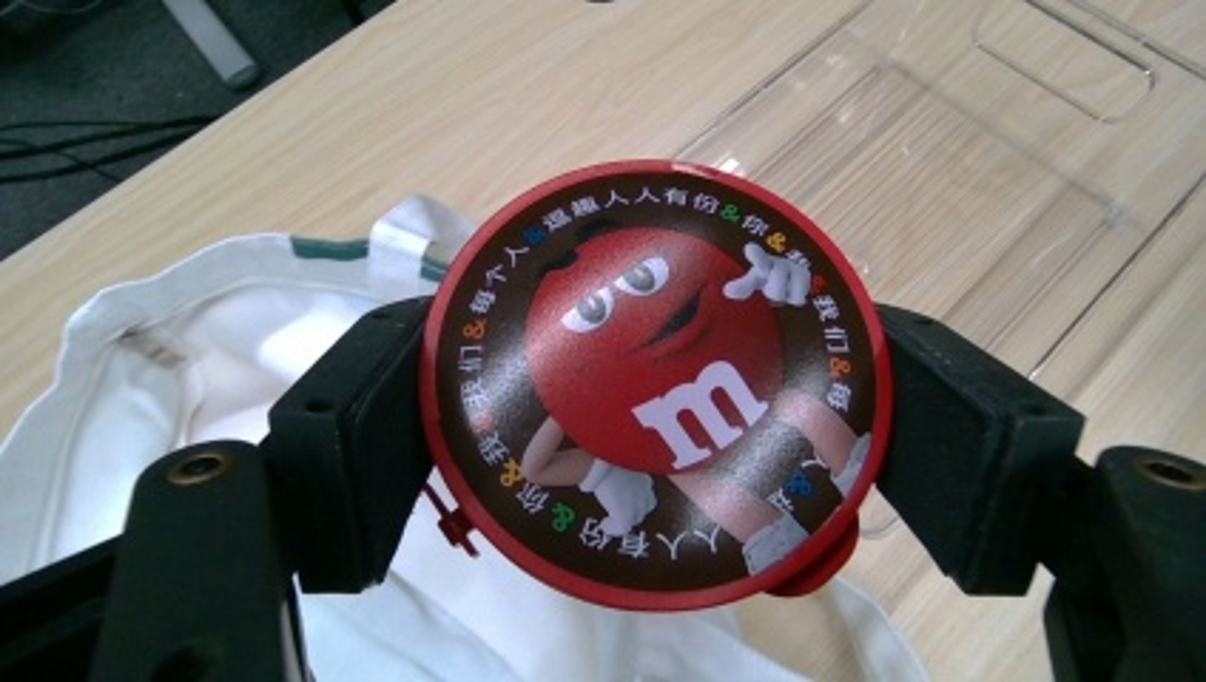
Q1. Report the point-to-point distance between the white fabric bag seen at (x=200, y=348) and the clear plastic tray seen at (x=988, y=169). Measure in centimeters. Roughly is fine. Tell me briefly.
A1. The distance is about 42 cm.

